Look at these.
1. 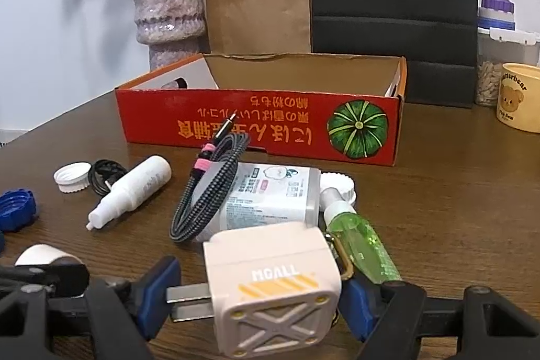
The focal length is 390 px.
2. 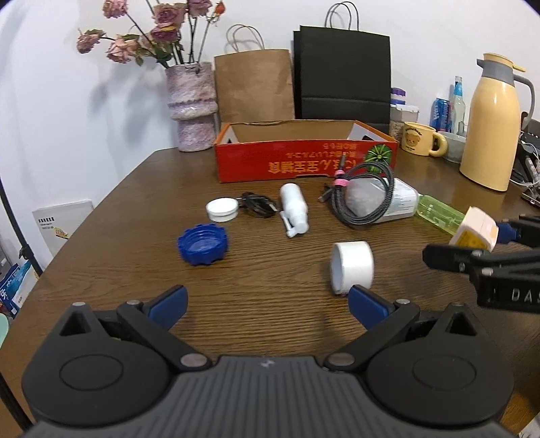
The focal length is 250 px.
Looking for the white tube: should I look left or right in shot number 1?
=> left
